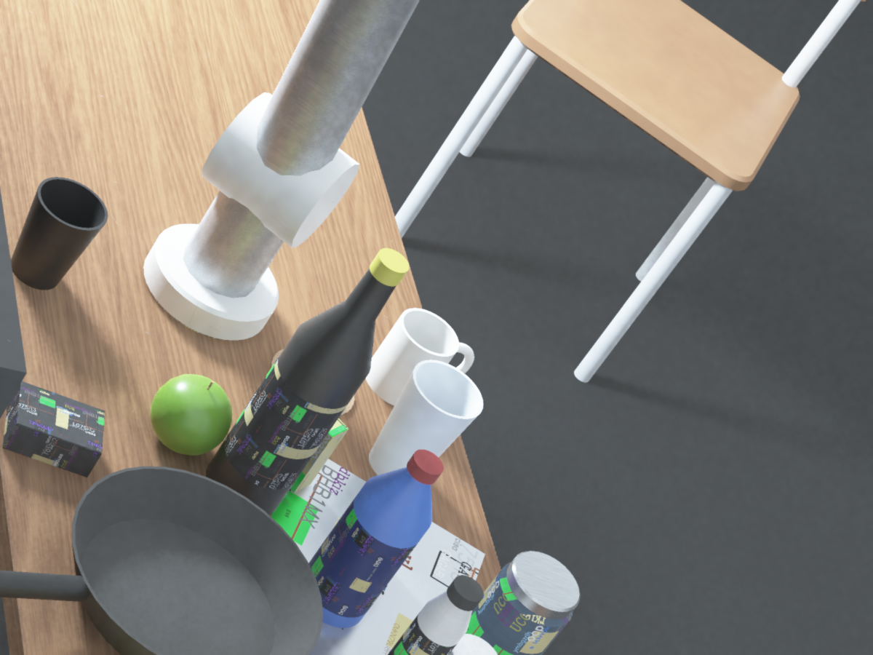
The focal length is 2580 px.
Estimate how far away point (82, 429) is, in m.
2.310
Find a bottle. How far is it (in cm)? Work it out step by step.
Location: (441, 620)
Edges: (422, 610), (460, 639)
Size in pixels = √((460 - 422)² + (639 - 610)²) = 48 px
Real size ≈ 4.2 cm
Depth = focal length × real size / size in pixels = 2580 × 4.2 / 48 = 225.8 cm
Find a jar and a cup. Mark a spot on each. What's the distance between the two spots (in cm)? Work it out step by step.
Jar: at (525, 605), depth ≈ 234.6 cm
Cup: at (426, 415), depth ≈ 246.9 cm
Offset in the image plane ≈ 19.1 cm
Depth offset = 246.9 - 234.6 = 12.3 cm
Distance = √(offset in the image plane² + depth offset²) = √(19.1² + 12.3²) = 22.7 cm
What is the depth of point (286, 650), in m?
2.256
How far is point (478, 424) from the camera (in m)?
3.933
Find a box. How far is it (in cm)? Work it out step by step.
Location: (54, 429)
Edges: (43, 461), (66, 397)
Size in pixels = √((66 - 43)² + (461 - 397)²) = 68 px
Real size ≈ 6.4 cm
Depth = focal length × real size / size in pixels = 2580 × 6.4 / 68 = 242.8 cm
